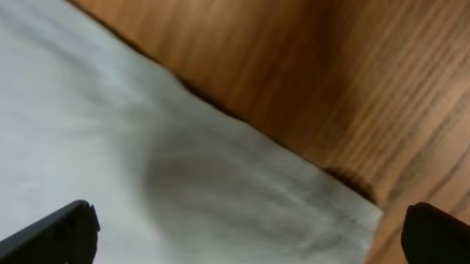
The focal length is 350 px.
**How far forward along the tool axis does the cloth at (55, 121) sit relative to the gripper's fingertips?
[A] 0.090 m [B] 0.048 m**
B

**Which way and how far, horizontally and vertically, to line the fingers up with the cloth?
[A] left 0.077 m and up 0.004 m [B] right 0.077 m and up 0.004 m**
A

